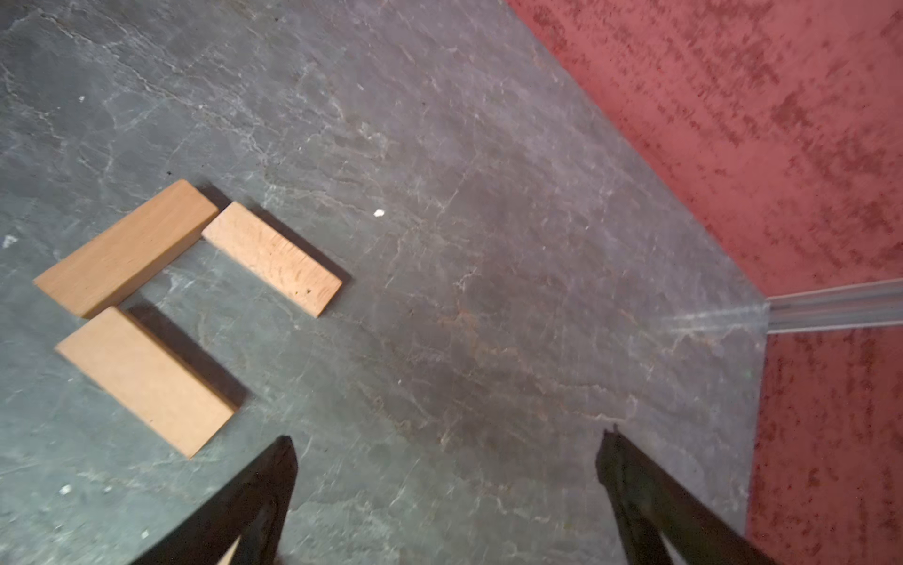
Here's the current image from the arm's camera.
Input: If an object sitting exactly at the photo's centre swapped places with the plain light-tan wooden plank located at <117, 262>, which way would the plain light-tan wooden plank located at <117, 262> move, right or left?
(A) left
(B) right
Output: B
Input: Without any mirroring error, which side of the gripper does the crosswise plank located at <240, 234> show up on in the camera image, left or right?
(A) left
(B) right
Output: A
